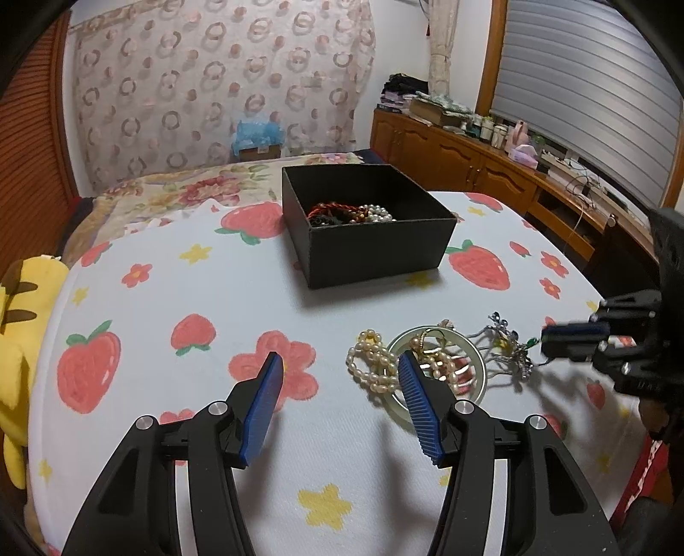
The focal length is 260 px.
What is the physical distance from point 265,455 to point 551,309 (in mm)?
300

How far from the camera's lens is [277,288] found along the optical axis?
20.4 centimetres

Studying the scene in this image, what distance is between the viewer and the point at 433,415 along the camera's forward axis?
0.245ft

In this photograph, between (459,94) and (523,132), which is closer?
(523,132)

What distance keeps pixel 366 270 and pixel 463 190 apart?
1.473 m

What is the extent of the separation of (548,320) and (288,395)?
25.6 cm

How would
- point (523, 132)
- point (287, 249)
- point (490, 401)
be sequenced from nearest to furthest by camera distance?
point (490, 401) < point (287, 249) < point (523, 132)

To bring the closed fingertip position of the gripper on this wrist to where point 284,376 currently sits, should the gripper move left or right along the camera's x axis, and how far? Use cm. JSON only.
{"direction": "left", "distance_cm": 3.5}

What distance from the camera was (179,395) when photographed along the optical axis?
0.131 meters

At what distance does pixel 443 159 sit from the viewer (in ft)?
4.686

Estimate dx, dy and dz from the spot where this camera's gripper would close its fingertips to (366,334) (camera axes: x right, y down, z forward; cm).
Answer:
(1.7, -0.5, 4.7)

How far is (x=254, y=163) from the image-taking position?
3.706ft

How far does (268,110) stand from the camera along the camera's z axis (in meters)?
1.572

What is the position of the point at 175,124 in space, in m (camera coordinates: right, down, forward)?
(-1.174, -1.174, 1.297)

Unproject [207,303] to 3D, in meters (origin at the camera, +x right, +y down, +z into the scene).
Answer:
(-0.104, 0.009, 0.186)

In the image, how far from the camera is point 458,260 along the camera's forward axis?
0.845 ft

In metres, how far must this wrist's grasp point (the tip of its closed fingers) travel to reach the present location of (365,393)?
0.037

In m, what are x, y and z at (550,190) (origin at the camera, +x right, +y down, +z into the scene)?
(0.980, -0.472, 0.874)

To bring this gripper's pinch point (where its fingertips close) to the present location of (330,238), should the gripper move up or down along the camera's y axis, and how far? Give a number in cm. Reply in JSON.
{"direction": "up", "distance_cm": 7.0}

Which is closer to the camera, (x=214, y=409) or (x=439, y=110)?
(x=214, y=409)

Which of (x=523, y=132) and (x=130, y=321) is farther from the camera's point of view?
(x=523, y=132)

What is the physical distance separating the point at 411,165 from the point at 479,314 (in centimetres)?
181.7

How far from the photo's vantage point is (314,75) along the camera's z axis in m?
1.469

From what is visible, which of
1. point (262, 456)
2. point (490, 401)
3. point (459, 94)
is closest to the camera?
point (262, 456)

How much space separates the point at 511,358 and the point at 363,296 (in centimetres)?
13.3

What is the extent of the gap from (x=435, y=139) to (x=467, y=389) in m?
1.738

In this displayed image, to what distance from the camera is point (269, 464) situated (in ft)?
0.373
